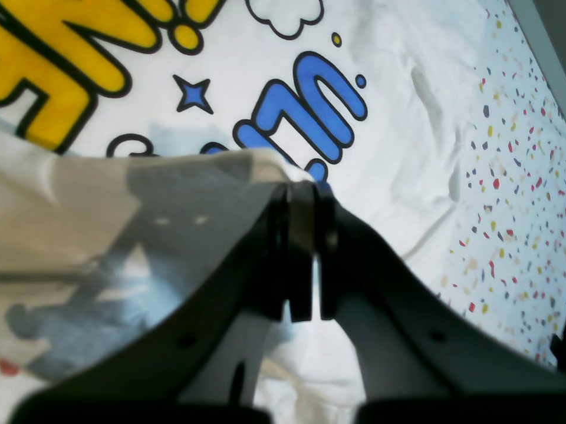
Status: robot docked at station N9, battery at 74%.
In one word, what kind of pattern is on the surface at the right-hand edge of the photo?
Floral
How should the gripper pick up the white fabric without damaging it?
Pinch a fold gently and lift slowly.
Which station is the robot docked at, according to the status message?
The robot is docked at station N9.
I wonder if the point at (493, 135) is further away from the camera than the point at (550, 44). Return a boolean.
false
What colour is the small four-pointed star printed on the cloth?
The small four-pointed star is blue.
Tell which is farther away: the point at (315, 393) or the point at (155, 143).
That's the point at (315, 393).
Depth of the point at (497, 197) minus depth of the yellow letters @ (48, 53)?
It's 19 centimeters farther away.
